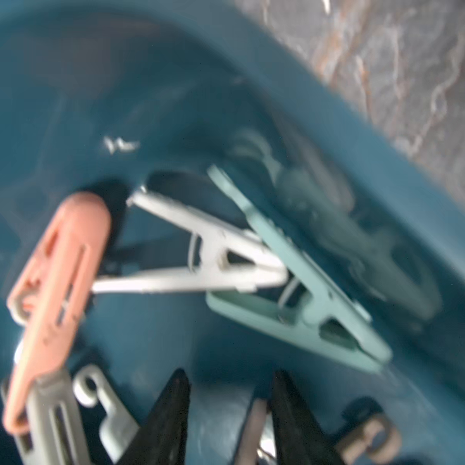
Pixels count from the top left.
1. Hey, is the hand aimed at the clothespin located at (x=51, y=288) to within about 2 in?
A: No
B: Yes
A
2. How big is the gap between the gripper tips and the teal bin located at (x=26, y=83)?
A: 8 in
B: 4 in
B
